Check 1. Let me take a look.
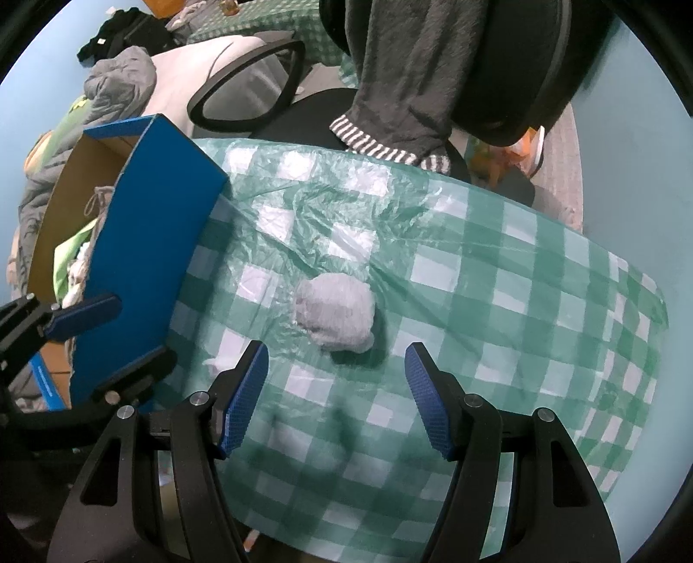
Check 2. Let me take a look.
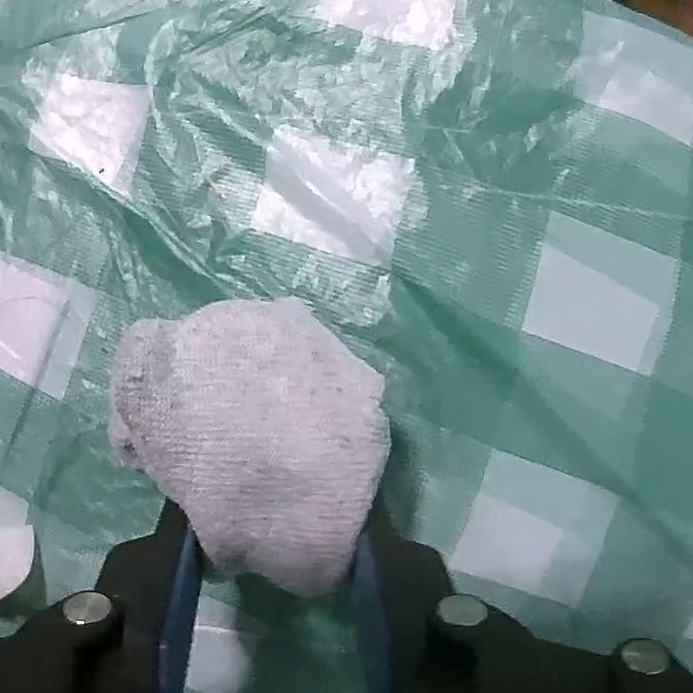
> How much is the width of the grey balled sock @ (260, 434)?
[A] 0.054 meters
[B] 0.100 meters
A
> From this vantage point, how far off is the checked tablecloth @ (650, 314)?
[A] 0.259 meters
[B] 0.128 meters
B
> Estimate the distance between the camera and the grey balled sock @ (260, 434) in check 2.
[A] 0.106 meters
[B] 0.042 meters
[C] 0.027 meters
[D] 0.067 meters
A
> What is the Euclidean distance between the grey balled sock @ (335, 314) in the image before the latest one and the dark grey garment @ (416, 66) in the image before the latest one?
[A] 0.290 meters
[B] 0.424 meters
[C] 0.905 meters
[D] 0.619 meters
B
